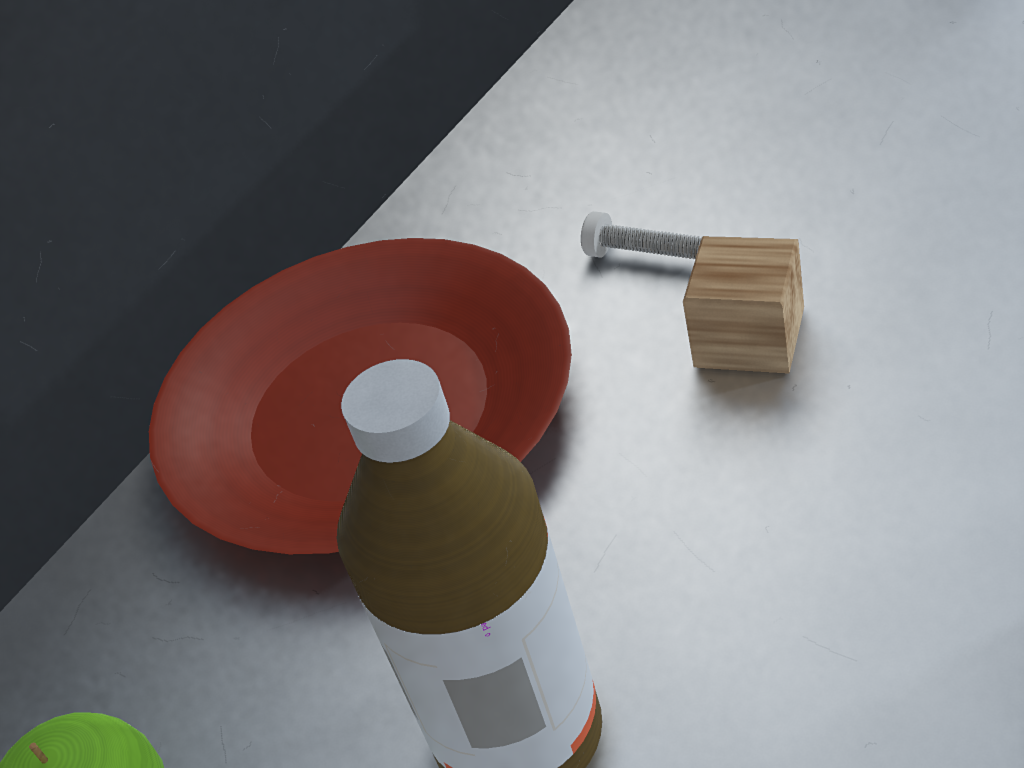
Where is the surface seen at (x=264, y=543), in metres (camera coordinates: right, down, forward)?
(-0.106, 0.068, 0.621)

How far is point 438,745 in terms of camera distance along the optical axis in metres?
0.519

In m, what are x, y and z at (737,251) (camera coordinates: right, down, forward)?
(0.102, -0.060, 0.656)

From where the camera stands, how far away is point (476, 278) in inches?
28.52

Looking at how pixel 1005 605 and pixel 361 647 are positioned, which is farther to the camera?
pixel 361 647

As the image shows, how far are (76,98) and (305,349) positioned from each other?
9.36 inches

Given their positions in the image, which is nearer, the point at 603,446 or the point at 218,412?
the point at 603,446

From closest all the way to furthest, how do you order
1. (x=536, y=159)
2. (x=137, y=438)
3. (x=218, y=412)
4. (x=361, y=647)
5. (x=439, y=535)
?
(x=439, y=535) < (x=361, y=647) < (x=218, y=412) < (x=536, y=159) < (x=137, y=438)

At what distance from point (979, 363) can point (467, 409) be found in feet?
0.760

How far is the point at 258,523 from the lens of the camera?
0.639 meters

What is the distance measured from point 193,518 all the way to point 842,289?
32.0cm

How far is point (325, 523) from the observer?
63.6 cm

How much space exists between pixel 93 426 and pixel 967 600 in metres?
0.575

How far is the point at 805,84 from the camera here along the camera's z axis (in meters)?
0.809

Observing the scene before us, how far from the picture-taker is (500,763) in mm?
512

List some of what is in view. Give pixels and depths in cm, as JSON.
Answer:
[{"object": "cube", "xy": [744, 303], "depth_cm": 63.3}, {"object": "plate", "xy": [298, 355], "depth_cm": 73.0}]

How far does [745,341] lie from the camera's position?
64.9 centimetres

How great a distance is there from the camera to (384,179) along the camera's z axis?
110.5cm
